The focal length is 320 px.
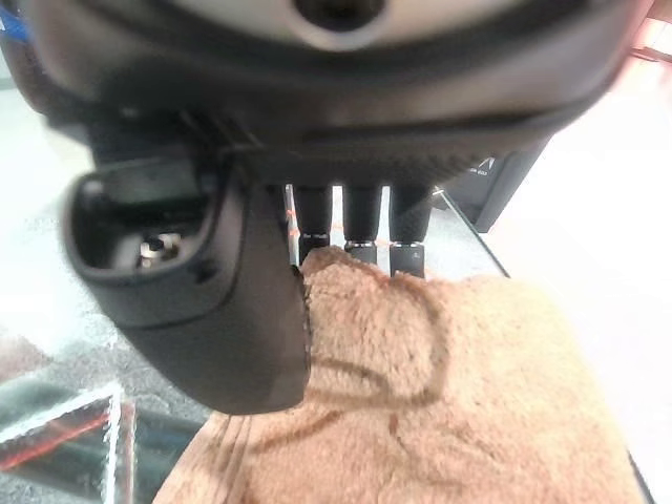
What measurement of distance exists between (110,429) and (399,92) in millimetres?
205

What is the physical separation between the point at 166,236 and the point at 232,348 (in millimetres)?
30

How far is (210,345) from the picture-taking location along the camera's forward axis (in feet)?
0.23

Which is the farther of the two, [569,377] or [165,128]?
[569,377]

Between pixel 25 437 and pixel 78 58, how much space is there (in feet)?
0.68

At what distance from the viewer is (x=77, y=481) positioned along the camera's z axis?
147mm

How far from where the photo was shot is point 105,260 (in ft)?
0.17

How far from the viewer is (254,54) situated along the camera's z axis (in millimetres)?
43

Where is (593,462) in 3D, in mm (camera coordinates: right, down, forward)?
(81, 63, 98)

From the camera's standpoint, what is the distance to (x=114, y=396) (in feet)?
0.59

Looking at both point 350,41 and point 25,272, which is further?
point 25,272

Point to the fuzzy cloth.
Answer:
(452, 399)

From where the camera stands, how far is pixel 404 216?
117 millimetres

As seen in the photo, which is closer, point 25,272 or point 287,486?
point 287,486

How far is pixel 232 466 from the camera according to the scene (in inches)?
4.31

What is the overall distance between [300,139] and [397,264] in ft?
0.25

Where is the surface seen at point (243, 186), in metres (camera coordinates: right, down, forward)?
(-0.018, -0.015, 0.062)

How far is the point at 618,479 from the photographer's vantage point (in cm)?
9.6
